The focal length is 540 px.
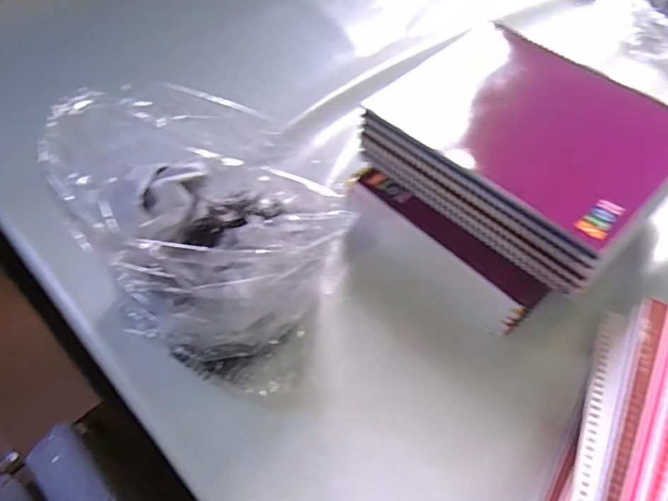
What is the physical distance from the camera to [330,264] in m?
0.558

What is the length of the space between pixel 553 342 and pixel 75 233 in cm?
39.4

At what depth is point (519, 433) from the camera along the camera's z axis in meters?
0.449

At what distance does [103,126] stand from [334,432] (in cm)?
29.9

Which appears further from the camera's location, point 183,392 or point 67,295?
point 67,295

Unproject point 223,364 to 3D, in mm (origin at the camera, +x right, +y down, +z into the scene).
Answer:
(-93, 96, 458)

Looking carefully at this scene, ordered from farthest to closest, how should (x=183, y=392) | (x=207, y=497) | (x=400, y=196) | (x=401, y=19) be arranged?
(x=401, y=19) → (x=400, y=196) → (x=183, y=392) → (x=207, y=497)

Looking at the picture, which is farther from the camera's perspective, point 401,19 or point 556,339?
point 401,19

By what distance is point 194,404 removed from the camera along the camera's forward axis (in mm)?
461

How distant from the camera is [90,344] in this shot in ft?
1.653

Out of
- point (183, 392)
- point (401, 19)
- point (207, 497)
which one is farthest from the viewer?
point (401, 19)

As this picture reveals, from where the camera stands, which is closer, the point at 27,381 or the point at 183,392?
the point at 183,392

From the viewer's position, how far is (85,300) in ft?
1.711

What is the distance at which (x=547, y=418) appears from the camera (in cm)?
45.0

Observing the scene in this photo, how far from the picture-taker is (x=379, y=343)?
1.624ft

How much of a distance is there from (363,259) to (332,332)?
8.7 centimetres

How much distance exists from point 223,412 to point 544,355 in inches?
11.08

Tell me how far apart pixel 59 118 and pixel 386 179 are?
29.8 cm

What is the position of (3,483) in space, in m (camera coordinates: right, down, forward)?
(-0.458, 0.324, 0.755)

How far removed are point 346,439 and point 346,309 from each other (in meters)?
0.122

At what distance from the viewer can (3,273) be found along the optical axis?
38.48 inches

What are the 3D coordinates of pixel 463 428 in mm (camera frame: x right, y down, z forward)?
(109, 149, 455)

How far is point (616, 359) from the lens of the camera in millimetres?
415
